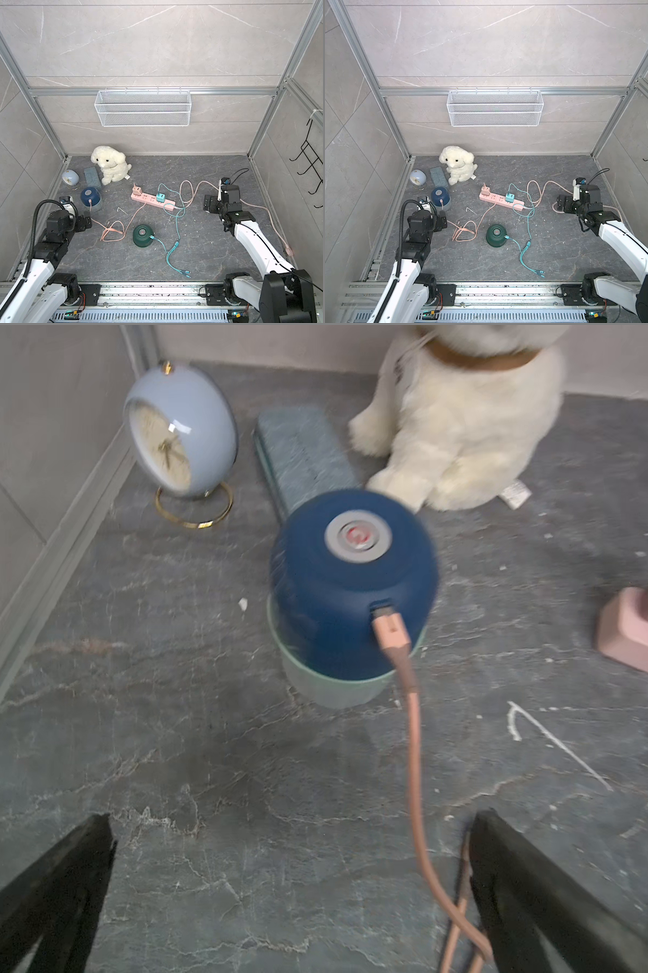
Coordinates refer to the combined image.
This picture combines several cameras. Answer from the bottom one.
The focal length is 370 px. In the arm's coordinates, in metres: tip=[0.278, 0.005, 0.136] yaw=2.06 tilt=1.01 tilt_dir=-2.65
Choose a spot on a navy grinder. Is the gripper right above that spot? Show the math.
Navy grinder: pixel (353, 574)
Going straight down, the gripper lands at: (291, 854)
Error right in the image ≈ 0.028 m
Error up in the image ≈ 0.095 m
Image right, in the arm's axes = (cos(yaw), sin(yaw)) = (cos(2.06), sin(2.06)) = (-0.470, 0.883)
Image up, in the arm's axes = (-sin(yaw), cos(yaw)) = (-0.883, -0.470)
Move = error right · image right + error up · image up = 0.028 · (-0.470, 0.883) + 0.095 · (-0.883, -0.470) = (-0.097, -0.020) m
New position = tip + move = (0.278, 0.005) + (-0.097, -0.020) = (0.181, -0.015) m
Distance to move = √((-0.097)² + (-0.020)²) = 0.099 m
Lined up (within 0.02 m)? 0.099 ≥ 0.02, so no
